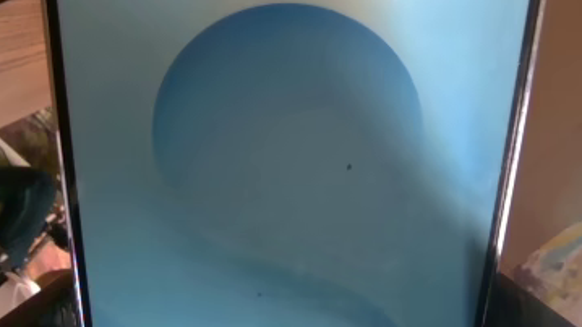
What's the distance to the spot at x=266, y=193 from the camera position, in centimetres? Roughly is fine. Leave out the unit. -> 9
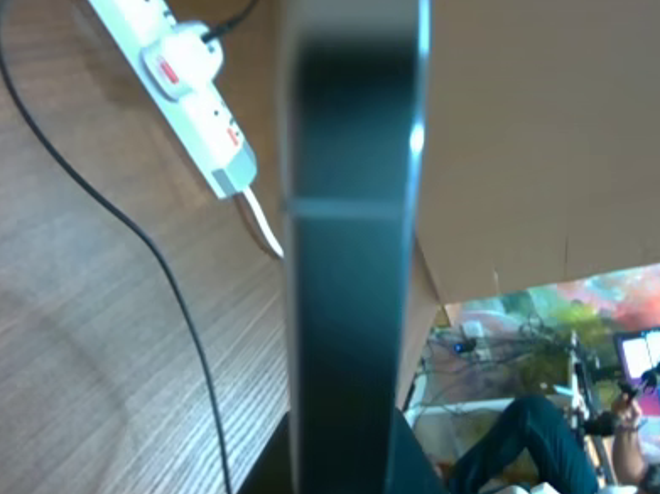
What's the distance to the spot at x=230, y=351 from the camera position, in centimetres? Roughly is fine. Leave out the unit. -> 49
